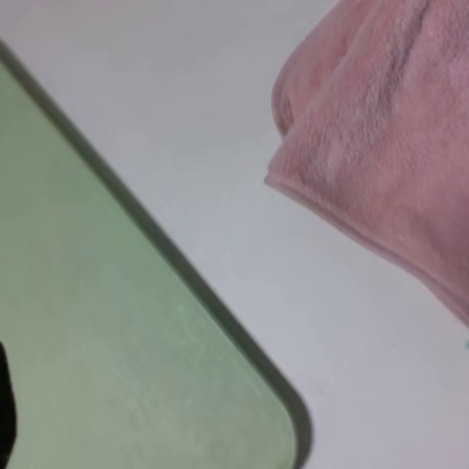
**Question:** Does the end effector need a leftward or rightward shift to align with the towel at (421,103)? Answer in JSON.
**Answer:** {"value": "right"}

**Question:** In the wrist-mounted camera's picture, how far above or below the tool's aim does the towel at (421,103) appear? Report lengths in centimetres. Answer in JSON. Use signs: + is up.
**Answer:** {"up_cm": 0.7}

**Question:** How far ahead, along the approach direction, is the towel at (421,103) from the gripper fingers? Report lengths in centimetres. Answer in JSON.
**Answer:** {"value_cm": 22.4}

